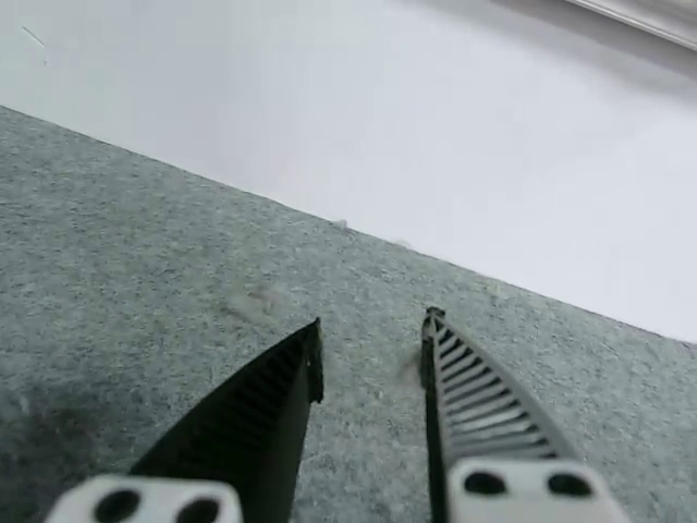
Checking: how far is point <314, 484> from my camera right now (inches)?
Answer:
9.3 inches
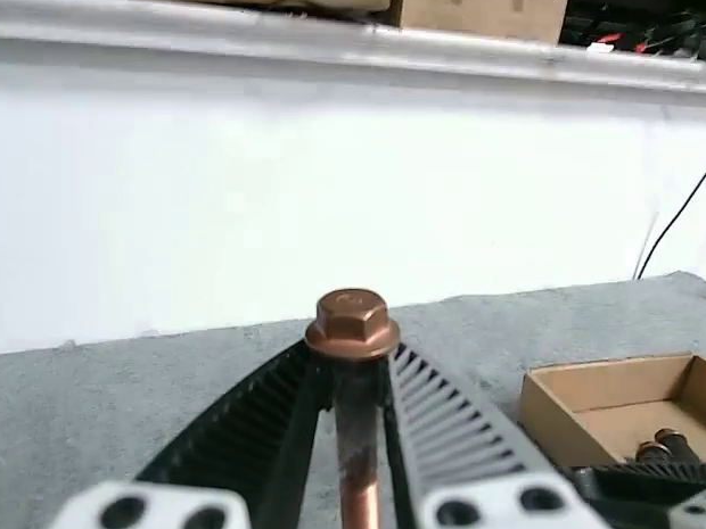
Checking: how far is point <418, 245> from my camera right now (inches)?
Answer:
21.2 inches
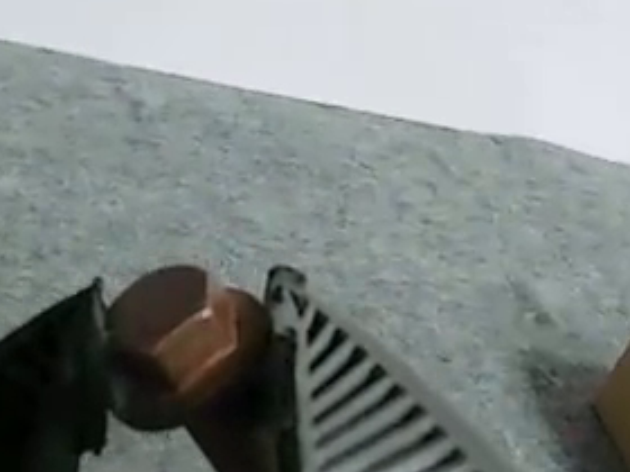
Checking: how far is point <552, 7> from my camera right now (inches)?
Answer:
20.8 inches
